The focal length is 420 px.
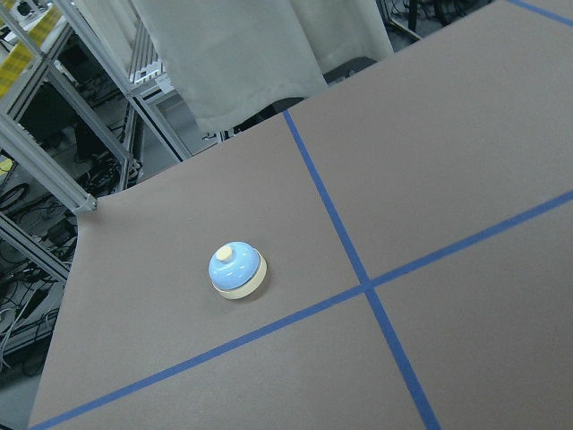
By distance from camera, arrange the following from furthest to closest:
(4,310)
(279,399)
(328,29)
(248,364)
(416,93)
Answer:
(4,310) > (328,29) > (416,93) > (248,364) > (279,399)

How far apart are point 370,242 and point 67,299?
44.4 centimetres

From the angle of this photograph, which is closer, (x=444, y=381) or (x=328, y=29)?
(x=444, y=381)

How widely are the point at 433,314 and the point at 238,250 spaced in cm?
21.5

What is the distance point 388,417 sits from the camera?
1.061 feet

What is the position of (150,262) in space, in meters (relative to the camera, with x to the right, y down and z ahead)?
(-0.190, 0.065, 0.581)

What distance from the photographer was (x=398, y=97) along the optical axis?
23.84 inches

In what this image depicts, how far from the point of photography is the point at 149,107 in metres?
1.24

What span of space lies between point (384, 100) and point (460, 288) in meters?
0.34

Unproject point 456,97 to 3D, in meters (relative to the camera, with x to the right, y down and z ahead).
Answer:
(0.225, -0.159, 0.551)

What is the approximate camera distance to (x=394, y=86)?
2.064 feet

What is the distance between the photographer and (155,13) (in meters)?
1.07

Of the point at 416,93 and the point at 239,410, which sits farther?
the point at 416,93

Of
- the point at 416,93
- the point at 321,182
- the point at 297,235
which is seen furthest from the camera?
the point at 416,93

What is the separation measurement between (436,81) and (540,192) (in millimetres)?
258

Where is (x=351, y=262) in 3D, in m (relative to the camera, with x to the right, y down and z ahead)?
(0.069, 0.049, 0.440)

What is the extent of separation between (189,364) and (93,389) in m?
0.13

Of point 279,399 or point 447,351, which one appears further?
point 279,399

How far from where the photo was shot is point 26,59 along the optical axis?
2.01 m

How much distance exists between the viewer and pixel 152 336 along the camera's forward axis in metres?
0.49

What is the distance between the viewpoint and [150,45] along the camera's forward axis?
143.9 centimetres

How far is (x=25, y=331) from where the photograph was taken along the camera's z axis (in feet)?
5.90

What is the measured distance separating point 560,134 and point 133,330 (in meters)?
0.53
